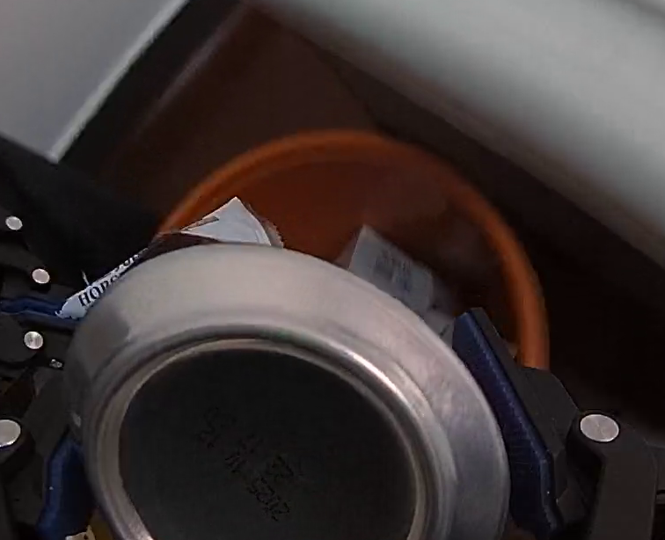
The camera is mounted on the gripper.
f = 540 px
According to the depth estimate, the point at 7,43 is 536mm from the camera.
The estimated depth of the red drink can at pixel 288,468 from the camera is 82mm.
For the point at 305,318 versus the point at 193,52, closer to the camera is the point at 305,318.
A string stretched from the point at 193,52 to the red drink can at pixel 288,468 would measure 727mm.
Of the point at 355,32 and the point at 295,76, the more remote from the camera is the point at 295,76.
